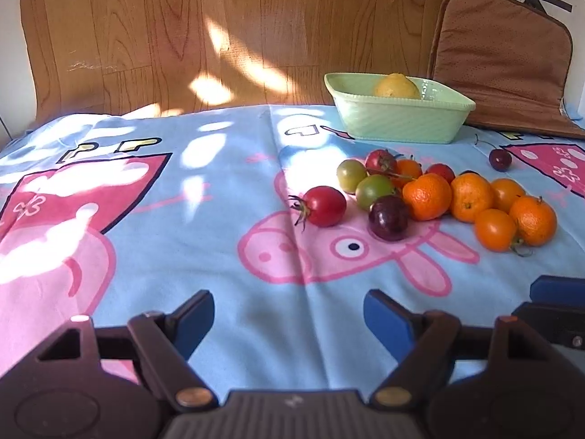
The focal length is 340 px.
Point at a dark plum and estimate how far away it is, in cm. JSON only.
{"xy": [388, 217], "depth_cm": 21.4}
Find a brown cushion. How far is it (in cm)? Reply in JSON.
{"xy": [507, 57], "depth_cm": 47.9}
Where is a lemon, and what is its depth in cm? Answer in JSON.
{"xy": [396, 86], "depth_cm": 39.1}
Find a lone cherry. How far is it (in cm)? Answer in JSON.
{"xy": [500, 159], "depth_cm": 30.0}
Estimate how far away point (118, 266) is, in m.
0.197
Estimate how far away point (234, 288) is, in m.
0.187
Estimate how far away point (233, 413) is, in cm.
5.2
